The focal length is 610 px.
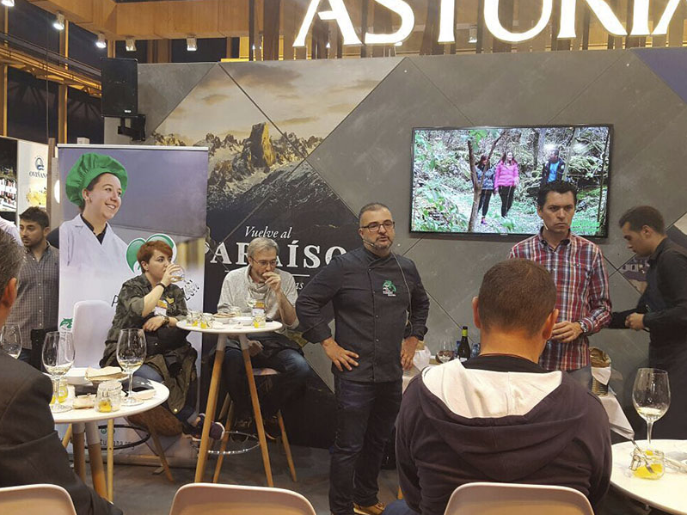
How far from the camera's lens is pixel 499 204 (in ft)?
14.4

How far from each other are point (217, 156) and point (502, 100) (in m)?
2.22

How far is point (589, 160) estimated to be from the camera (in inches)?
166

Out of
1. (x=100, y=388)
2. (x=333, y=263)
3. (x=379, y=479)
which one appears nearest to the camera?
(x=100, y=388)

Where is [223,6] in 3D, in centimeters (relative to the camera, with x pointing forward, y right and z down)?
(796, -155, -325)

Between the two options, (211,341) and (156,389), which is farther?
(211,341)

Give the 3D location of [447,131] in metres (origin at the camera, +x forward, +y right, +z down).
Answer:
(4.46, 0.75, -0.92)

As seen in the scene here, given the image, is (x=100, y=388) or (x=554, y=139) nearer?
(x=100, y=388)

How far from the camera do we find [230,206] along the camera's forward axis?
4.86 metres

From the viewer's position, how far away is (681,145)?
414 cm

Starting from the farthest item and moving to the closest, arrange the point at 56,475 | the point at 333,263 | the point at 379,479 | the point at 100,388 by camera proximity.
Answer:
the point at 379,479, the point at 333,263, the point at 100,388, the point at 56,475

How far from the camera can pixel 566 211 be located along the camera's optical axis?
3.28 metres

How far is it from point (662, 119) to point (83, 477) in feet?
13.3

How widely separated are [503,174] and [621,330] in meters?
1.35

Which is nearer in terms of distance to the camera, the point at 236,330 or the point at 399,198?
the point at 236,330

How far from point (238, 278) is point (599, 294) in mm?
2459

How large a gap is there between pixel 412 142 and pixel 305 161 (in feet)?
2.73

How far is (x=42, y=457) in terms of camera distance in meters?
1.51

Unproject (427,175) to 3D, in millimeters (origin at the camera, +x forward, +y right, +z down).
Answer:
(4501, 617, -599)

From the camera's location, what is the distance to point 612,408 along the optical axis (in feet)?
11.3

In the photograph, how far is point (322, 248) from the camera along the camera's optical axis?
15.4 ft

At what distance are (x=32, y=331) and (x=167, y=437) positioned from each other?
121 cm

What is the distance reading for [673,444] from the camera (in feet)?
7.28
